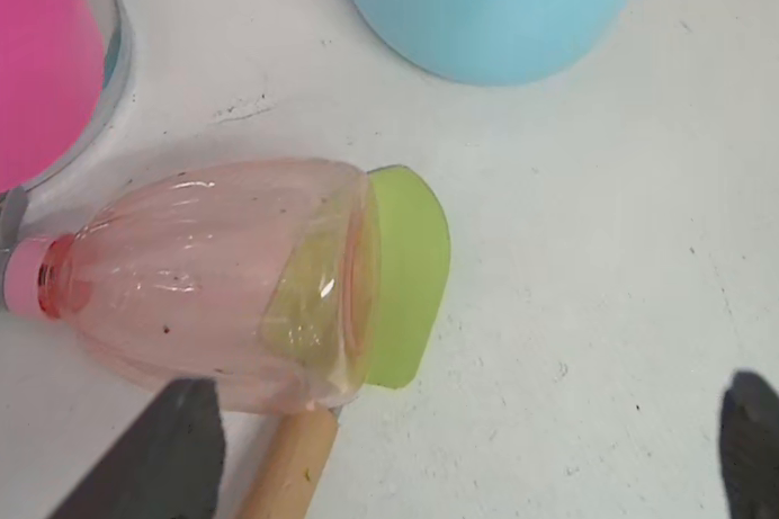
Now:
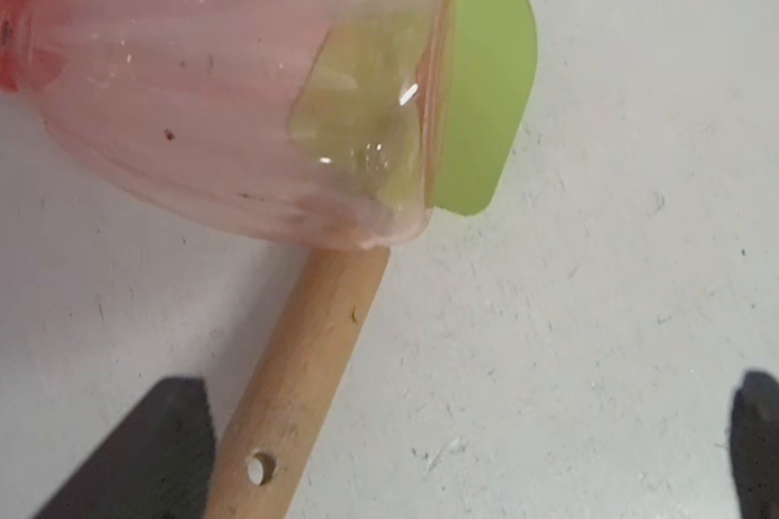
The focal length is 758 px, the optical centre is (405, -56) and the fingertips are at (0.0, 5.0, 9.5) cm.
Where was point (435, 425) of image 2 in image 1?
out of view
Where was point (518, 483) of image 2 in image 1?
out of view
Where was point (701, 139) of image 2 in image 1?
[596, 314]
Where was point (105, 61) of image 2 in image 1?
[122, 288]
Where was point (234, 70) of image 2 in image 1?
[215, 284]
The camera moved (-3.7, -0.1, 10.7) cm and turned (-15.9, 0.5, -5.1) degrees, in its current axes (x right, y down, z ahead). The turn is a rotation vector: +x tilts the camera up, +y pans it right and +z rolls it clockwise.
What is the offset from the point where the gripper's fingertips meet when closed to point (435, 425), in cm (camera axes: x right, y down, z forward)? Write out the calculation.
Match in image 1: out of view, so can't triangulate
Depth by eye ≈ 23.2 cm
Right of the camera ≈ 0.9 cm
Down from the camera ≈ 13.8 cm
From the fingertips = (right, down, depth) - fingertips = (0.9, 13.8, 23.2) - (0.0, 5.0, 9.5) = (0.9, 8.8, 13.7) cm
If I closed now, would that point be between the fingertips? no
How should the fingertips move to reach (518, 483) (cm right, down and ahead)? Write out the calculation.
Match in image 1: out of view, so can't triangulate
Depth by eye ≈ 23.2 cm
Right of the camera ≈ 3.4 cm
Down from the camera ≈ 15.4 cm
From the fingertips = (right, down, depth) - fingertips = (3.4, 15.4, 23.2) - (0.0, 5.0, 9.5) = (3.4, 10.4, 13.7) cm
If I closed now, would that point be between the fingertips? no
